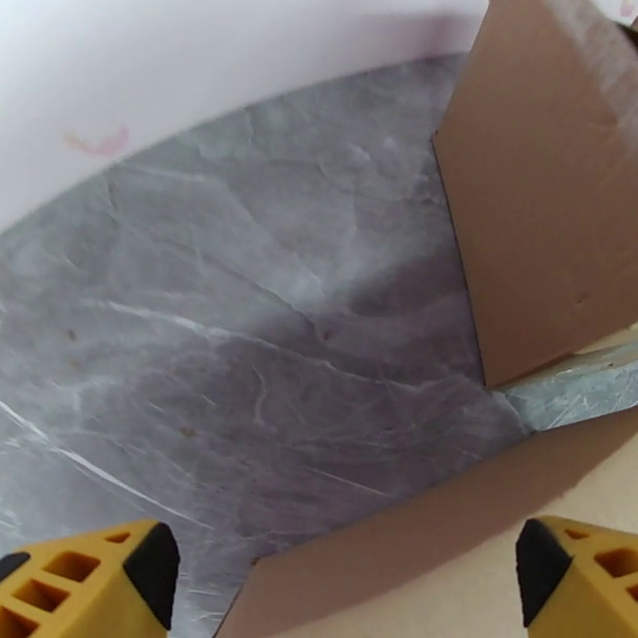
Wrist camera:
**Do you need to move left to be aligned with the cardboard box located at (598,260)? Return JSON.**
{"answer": false}

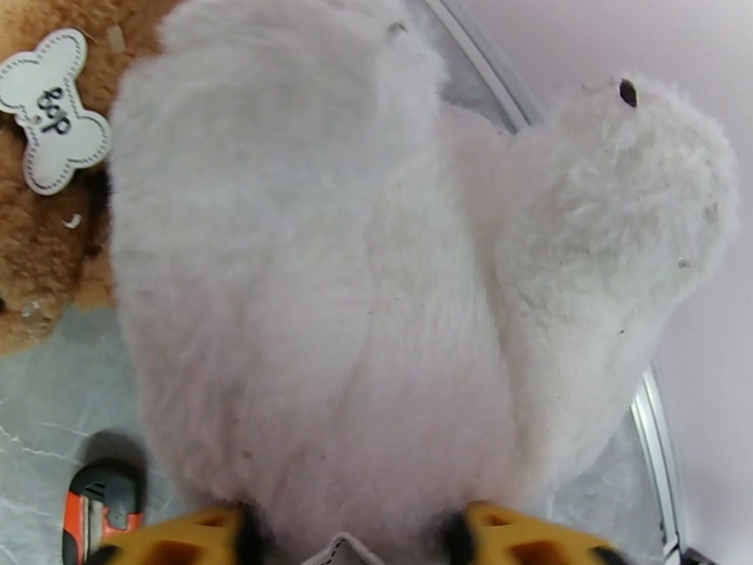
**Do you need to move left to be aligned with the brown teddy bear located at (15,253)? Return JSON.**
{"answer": true}

